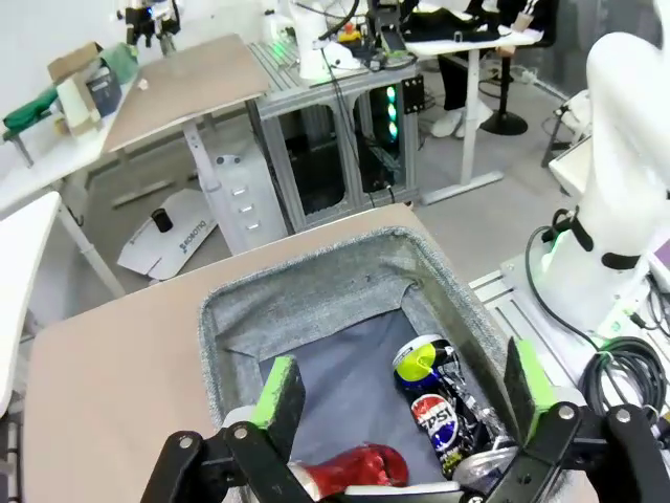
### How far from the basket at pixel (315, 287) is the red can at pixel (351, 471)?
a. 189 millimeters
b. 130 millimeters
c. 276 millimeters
a

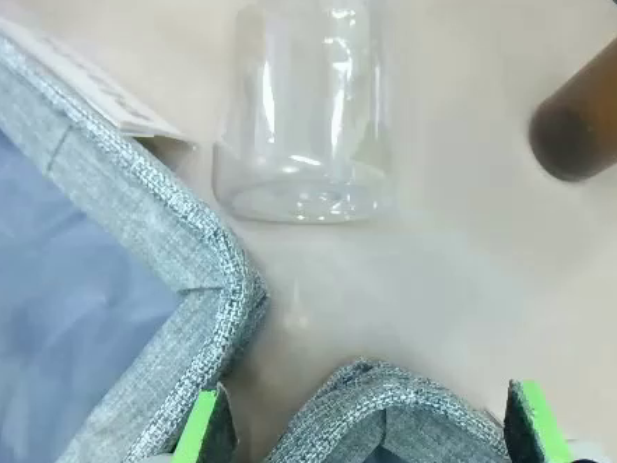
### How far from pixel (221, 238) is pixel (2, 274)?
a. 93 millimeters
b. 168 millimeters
b

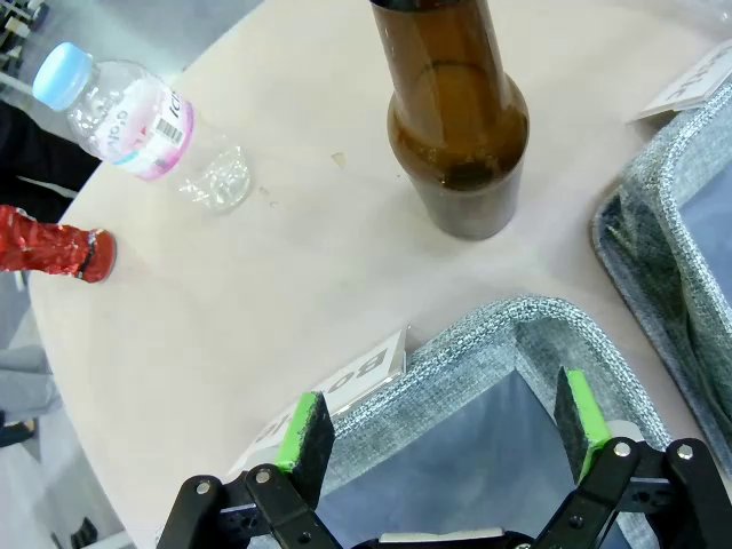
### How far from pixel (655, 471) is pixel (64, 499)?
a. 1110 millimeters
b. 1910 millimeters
b

